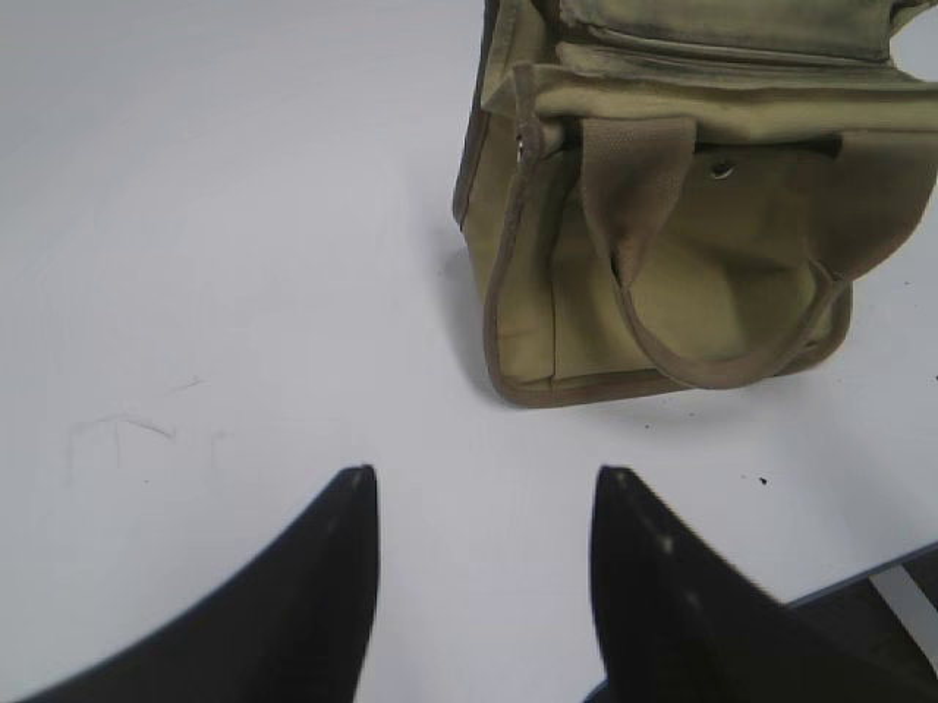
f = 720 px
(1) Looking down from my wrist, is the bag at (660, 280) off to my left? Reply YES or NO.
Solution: NO
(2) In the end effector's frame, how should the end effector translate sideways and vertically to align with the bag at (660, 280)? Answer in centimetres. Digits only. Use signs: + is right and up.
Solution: [10, -4]
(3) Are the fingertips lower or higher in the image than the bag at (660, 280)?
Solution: lower
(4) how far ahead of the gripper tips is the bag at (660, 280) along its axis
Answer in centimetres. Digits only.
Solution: 28
